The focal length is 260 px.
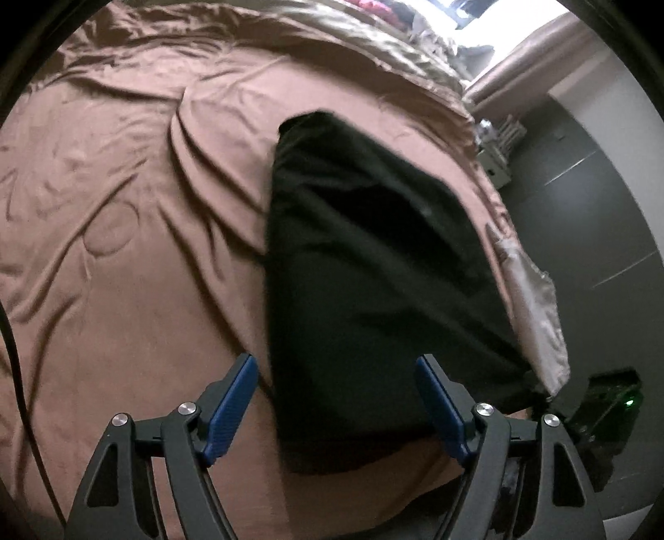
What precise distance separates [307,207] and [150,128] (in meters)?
0.230

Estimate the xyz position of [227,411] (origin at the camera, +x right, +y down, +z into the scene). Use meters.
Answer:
(-0.037, 0.043, 0.075)

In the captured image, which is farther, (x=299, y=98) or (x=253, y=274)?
(x=299, y=98)

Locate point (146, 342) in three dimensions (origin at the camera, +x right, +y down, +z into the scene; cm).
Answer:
(-13.0, 3.9, 14.0)

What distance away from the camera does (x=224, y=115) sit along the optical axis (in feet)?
0.845

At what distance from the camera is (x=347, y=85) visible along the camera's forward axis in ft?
1.579

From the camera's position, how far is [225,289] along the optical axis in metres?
0.185

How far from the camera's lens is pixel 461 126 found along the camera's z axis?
2.012 feet

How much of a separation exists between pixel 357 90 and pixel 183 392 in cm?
67.4

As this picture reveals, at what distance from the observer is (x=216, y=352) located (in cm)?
16.6

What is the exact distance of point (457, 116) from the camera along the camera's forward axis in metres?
0.605

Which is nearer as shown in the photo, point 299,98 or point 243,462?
point 243,462

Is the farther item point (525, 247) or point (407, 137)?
point (525, 247)

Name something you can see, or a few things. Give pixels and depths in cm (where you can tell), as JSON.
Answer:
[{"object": "black cable", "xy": [12, 352]}, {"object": "brown bedsheet", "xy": [125, 248], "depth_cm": 15.1}, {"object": "beige duvet", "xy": [372, 45]}, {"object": "black garment", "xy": [372, 265]}]

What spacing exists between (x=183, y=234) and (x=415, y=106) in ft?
2.311

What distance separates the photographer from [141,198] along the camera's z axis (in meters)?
0.171

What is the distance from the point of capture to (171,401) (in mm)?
135

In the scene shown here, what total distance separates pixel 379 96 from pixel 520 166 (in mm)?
1331
